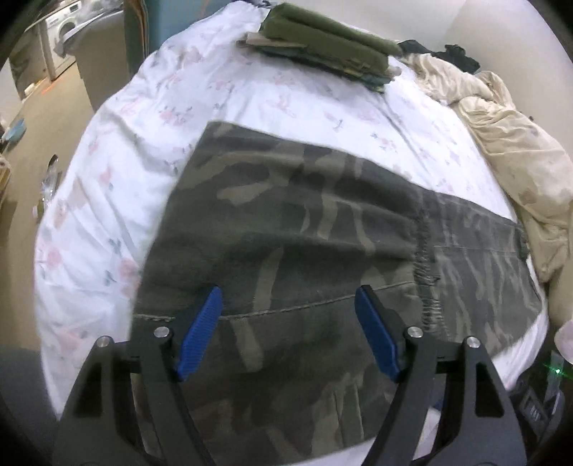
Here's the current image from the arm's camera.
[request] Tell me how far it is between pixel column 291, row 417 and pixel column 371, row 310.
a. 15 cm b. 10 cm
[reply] b.
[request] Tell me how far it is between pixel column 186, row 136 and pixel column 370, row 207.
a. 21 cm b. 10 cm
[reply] a.
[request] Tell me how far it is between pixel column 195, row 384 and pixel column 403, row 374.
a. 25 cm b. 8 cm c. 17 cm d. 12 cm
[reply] d.
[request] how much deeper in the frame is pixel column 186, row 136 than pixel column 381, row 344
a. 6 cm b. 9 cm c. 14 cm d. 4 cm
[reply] c.
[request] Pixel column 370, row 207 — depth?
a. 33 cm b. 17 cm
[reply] b.
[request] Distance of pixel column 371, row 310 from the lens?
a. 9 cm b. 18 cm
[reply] a.
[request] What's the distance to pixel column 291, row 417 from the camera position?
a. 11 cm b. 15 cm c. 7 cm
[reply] a.
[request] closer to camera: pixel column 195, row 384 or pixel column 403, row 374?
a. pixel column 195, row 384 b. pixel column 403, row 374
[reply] b.
